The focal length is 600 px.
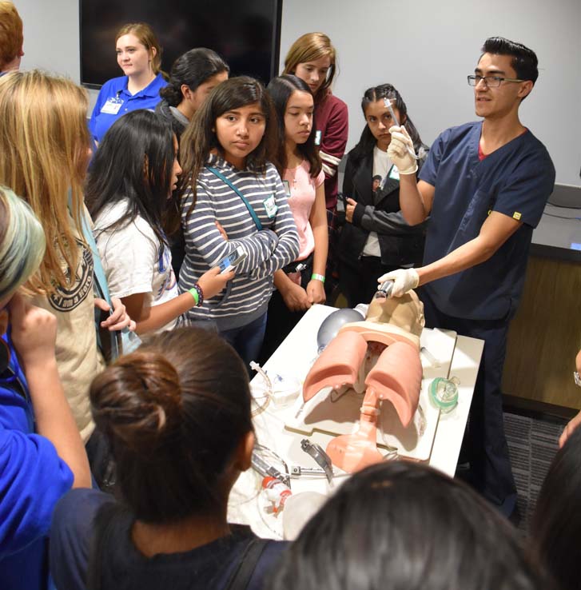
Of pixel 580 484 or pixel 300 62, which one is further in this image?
pixel 300 62

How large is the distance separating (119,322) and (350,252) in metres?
1.46

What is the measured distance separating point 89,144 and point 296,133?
1075 mm

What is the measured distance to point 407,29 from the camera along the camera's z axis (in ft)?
11.1

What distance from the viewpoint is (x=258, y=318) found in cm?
203

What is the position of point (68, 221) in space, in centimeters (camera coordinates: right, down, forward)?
(-43, -14, 115)

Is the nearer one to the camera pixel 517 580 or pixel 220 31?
pixel 517 580

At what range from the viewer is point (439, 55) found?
11.1ft

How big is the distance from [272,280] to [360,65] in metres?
2.05

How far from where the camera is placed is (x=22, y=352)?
905 mm

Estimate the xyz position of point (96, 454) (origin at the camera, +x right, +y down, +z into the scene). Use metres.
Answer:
(-0.40, 0.33, 1.23)

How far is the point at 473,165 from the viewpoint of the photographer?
6.35 feet

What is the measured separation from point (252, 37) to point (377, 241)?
6.04 feet

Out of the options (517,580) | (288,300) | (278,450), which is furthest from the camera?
(288,300)

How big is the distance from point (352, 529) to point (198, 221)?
142 cm

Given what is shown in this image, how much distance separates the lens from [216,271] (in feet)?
5.65

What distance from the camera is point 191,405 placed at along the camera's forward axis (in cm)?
70

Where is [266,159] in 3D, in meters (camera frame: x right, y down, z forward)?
(-0.08, -0.45, 1.98)

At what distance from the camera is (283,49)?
3.74 metres

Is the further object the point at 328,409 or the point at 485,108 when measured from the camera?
the point at 485,108

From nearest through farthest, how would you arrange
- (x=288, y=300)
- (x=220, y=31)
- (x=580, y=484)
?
(x=580, y=484), (x=288, y=300), (x=220, y=31)

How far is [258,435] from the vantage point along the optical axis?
1389mm

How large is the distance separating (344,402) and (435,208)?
0.89 m
